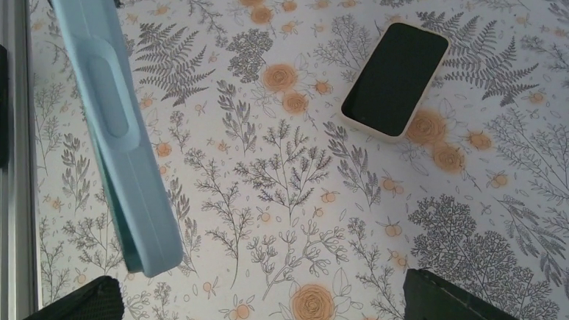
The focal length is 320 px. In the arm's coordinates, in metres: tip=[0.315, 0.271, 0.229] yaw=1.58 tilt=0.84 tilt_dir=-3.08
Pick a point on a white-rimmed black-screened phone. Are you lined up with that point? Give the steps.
White-rimmed black-screened phone: at (394, 79)
Where the gripper would land if it went straight down: (282, 304)
Offset right in the image ≈ 0.130 m
Offset up in the image ≈ 0.232 m
Image right, in the arm's axes = (cos(yaw), sin(yaw)) = (cos(1.58), sin(1.58)) = (-0.009, 1.000)
Image up, in the arm's axes = (-sin(yaw), cos(yaw)) = (-1.000, -0.009)
Move = offset right × image right + offset up × image up = 0.130 × (-0.009, 1.000) + 0.232 × (-1.000, -0.009) = (-0.233, 0.128) m
New position = tip + move = (0.315, 0.271) + (-0.233, 0.128) = (0.082, 0.399) m
Length of the move = √((-0.233)² + 0.128²) = 0.266 m
Lined up (within 0.02 m)? 0.266 ≥ 0.02, so no
